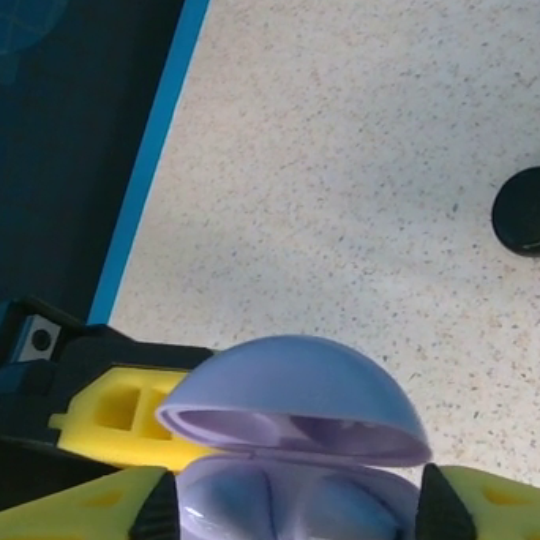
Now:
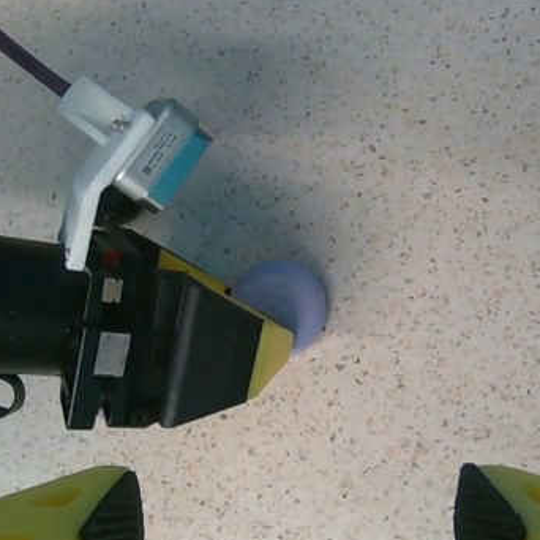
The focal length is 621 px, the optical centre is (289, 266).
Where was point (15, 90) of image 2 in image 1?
[413, 86]
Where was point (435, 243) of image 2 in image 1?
out of view
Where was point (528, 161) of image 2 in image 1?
out of view
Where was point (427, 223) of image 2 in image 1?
out of view
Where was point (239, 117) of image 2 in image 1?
out of view
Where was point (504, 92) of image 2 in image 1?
out of view
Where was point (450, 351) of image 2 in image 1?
out of view
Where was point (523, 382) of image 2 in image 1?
out of view
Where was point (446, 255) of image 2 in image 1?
out of view
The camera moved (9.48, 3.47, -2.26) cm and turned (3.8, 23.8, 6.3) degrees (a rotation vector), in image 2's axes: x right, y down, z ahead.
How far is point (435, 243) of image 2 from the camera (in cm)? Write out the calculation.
Match in image 1: out of view, so can't triangulate
Estimated depth ≈ 29.9 cm
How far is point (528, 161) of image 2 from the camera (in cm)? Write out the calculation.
Match in image 1: out of view, so can't triangulate
Estimated depth ≈ 28.7 cm
